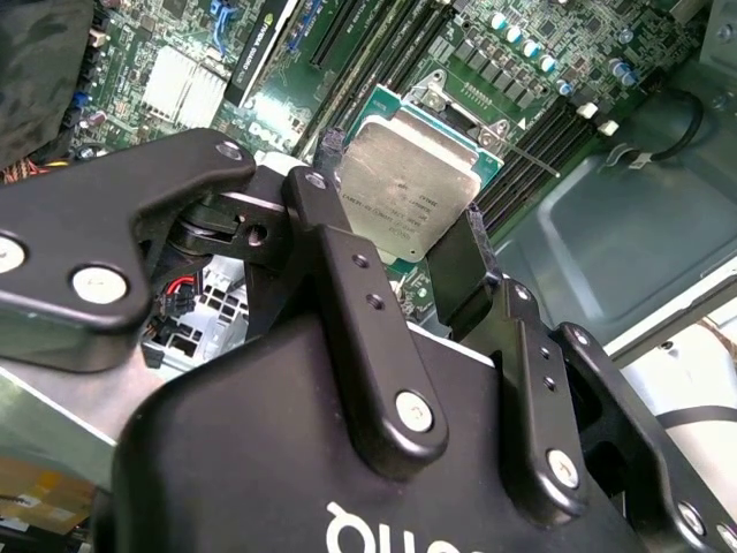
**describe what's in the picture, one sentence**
A black robotic gripper holds a square metal-topped processor over a green circuit board inside an open computer or server chassis.

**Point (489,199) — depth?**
~338 millimeters

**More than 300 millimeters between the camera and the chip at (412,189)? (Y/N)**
N

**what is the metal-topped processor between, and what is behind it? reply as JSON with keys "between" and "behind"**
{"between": "black gripper fingers", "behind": "green circuit board"}

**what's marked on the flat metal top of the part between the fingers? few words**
small printed lines of text

